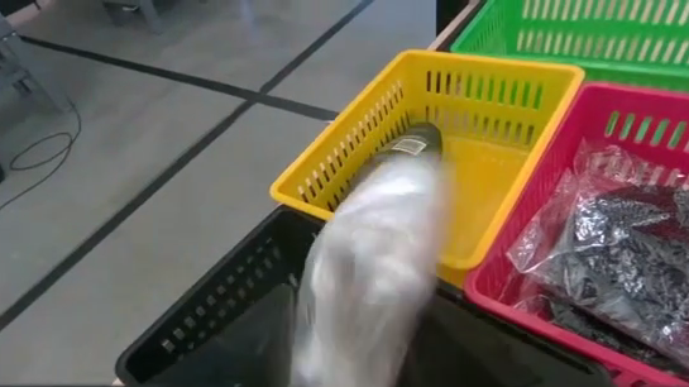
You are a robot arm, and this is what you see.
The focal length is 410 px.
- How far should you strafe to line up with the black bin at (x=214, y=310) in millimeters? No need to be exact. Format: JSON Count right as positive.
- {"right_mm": -61}
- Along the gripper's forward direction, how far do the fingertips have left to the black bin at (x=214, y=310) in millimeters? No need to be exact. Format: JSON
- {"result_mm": 78}
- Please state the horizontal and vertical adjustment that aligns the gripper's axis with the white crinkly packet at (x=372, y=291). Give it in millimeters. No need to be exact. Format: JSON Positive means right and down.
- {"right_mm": 2, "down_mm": -13}
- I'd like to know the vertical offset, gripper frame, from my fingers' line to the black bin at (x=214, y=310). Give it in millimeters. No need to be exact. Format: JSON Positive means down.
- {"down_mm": 49}
